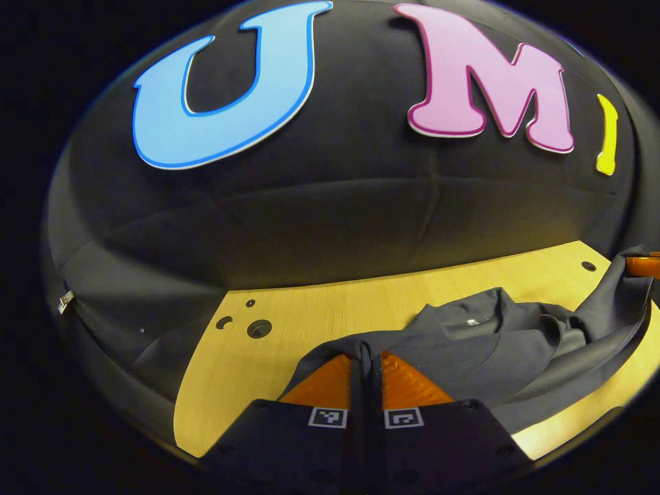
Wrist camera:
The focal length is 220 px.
Query: Find the depth of the spot at pixel (482,111). I need it in centimeters. Format: JSON
Result: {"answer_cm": 19.4}
Query: Find the depth of the spot at pixel (404,270). I need it in centimeters. Format: JSON
Result: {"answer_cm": 43.9}
Query: Find the depth of the spot at pixel (380,170). I need it in centimeters. Format: JSON
Result: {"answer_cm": 27.8}
Query: Find the depth of the spot at pixel (205,308). I need it in centimeters. Format: JSON
Result: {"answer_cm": 48.5}
Query: Find the depth of the spot at pixel (361,288). I need it in centimeters. Format: JSON
Result: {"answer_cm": 45.5}
Query: Find the depth of the spot at pixel (212,189). I need it in centimeters. Format: JSON
Result: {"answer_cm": 28.9}
Query: How far is the spot at pixel (361,288) away from the spot at pixel (482,111), in centimeters? Format: JSON
Result: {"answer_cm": 43.5}
Query: At what distance from the camera does the spot at pixel (504,134) appear, in centimeters? Format: JSON
Result: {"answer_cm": 20.9}
